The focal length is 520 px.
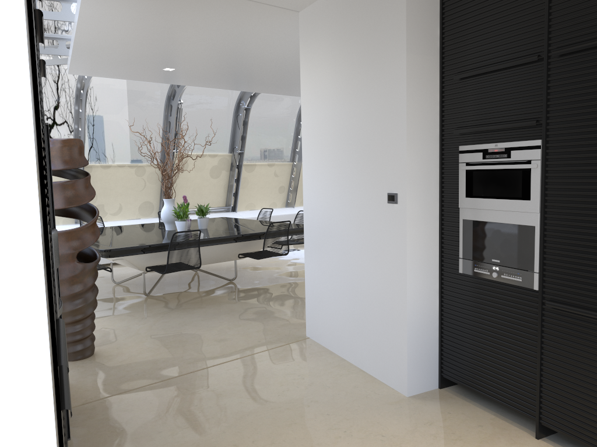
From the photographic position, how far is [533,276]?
283 cm

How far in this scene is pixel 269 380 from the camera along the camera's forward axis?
3772mm

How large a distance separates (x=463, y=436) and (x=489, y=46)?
2.24 m

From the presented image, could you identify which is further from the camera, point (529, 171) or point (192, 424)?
point (192, 424)

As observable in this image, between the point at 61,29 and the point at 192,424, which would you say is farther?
the point at 61,29

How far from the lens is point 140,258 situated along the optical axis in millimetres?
5992

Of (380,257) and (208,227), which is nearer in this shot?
(380,257)

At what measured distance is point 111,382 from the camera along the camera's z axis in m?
3.81

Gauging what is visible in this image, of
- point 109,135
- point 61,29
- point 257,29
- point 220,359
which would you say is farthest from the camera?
point 109,135

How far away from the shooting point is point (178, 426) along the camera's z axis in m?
3.12

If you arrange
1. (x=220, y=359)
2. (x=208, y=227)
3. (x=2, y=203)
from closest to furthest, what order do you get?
(x=2, y=203) < (x=220, y=359) < (x=208, y=227)

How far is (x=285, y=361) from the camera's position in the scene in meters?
4.16

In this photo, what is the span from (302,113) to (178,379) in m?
2.44

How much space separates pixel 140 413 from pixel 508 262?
245 centimetres

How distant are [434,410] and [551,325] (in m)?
0.95

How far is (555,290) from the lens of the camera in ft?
8.92

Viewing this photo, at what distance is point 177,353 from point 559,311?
3016mm

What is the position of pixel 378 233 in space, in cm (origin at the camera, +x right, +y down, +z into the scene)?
(56, 7, 363)

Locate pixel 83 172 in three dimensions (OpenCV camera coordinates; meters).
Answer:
(-1.84, -0.43, 4.41)

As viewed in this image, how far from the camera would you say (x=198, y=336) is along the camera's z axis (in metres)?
4.84

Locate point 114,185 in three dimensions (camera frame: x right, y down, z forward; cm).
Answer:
(-322, -67, 905)

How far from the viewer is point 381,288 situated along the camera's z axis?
3.64 meters

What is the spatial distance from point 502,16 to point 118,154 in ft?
24.3
